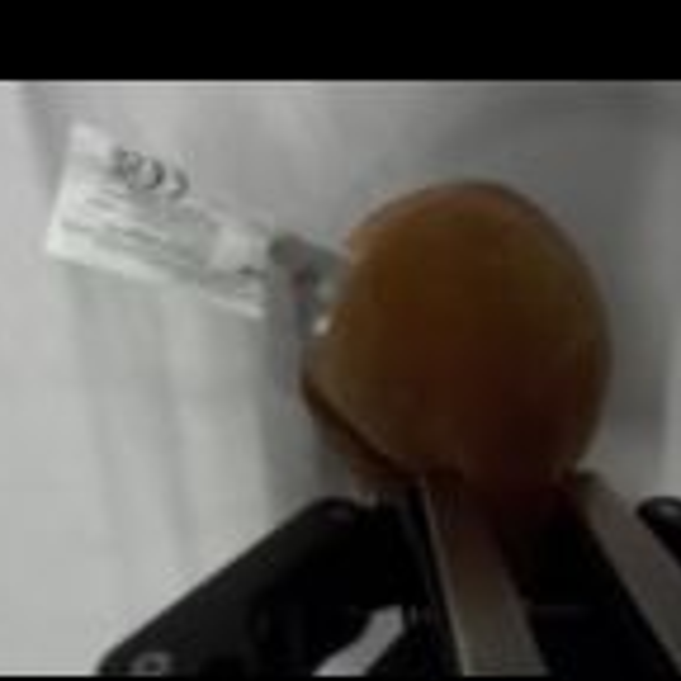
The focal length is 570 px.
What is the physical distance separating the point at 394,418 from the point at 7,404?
0.17m

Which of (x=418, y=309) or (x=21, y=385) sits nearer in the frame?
(x=418, y=309)

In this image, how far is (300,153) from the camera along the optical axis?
0.644 ft

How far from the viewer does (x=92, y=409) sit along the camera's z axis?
0.715 ft

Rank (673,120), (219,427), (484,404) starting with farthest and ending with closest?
(219,427)
(673,120)
(484,404)

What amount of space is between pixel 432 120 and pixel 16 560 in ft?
0.76

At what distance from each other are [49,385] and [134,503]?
5.6 centimetres

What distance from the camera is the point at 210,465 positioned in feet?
0.71

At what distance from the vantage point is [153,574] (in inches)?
8.84

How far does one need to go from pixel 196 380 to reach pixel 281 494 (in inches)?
2.09

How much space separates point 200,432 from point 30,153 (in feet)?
0.38

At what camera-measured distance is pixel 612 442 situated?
0.20 m

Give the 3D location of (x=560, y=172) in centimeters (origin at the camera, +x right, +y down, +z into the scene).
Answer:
(7.1, -5.4, 18.7)

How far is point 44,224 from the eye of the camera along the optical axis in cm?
21.0

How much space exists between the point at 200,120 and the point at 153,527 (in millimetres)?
151

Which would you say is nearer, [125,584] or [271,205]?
[271,205]

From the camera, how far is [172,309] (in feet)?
0.69

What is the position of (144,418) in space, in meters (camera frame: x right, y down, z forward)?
(-0.074, 0.030, 0.216)

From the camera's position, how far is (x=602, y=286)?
190 millimetres

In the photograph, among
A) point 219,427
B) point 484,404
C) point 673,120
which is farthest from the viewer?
point 219,427

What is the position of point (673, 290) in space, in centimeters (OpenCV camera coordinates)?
(10.9, -1.6, 18.7)

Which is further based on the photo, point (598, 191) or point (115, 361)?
point (115, 361)

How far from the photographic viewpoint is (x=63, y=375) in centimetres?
21.7
